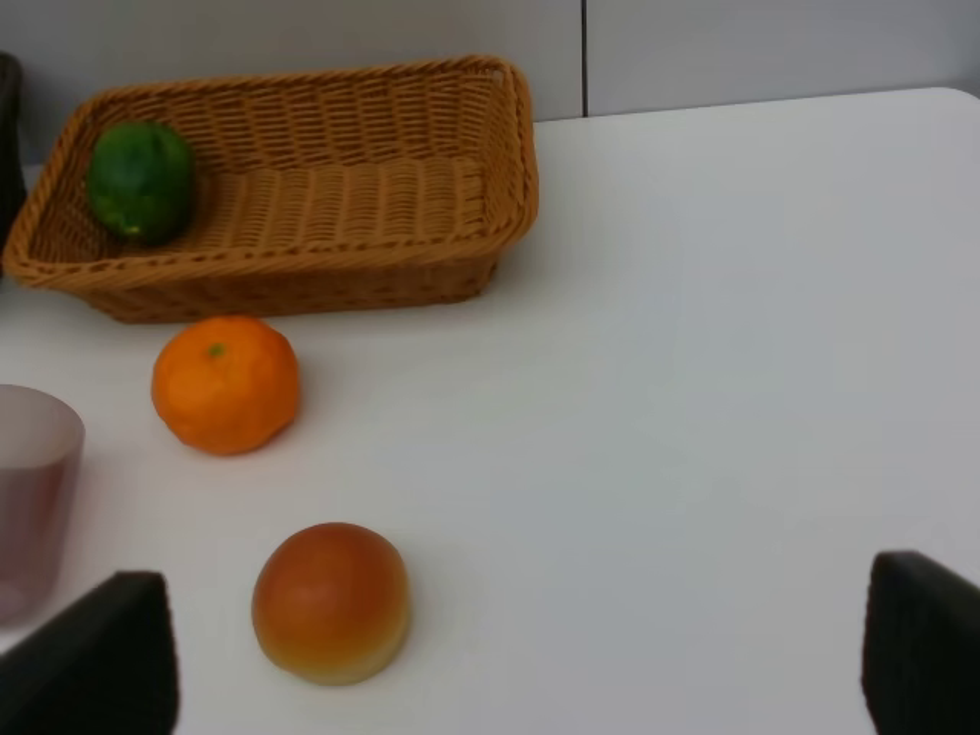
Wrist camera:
With zero at the image's left edge, would a horizontal ruler reading at the pink bottle at (42, 435) exceed one at the fruit at (225, 375)?
no
If I nudge the pink bottle at (42, 435) horizontally to increase its separation from the gripper, does it move right or left?
left
